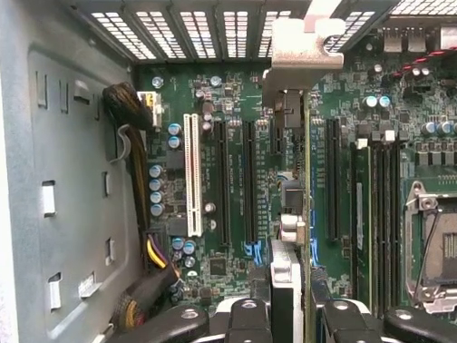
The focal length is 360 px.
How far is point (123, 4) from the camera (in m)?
0.154
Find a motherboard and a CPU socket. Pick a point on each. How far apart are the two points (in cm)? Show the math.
Motherboard: pixel (432, 121), depth ≈ 27.4 cm
CPU socket: pixel (454, 248), depth ≈ 27.8 cm
Difference across the image ≈ 10.1 cm
Depth difference = 27.8 − 27.4 = 0.4 cm
Total distance = √(difference across the image² + depth difference²) = √(10.1² + 0.4²) = 10.1 cm
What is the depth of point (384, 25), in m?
0.248
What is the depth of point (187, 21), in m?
0.177
